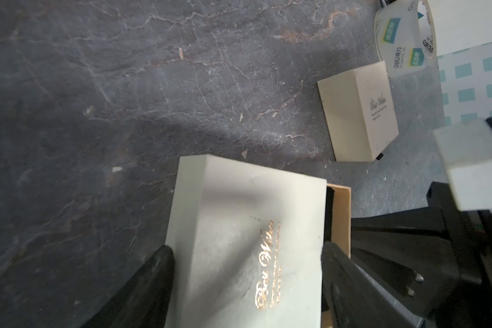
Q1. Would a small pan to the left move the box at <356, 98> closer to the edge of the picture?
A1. yes

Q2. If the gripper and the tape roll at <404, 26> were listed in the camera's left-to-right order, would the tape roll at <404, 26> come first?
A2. no

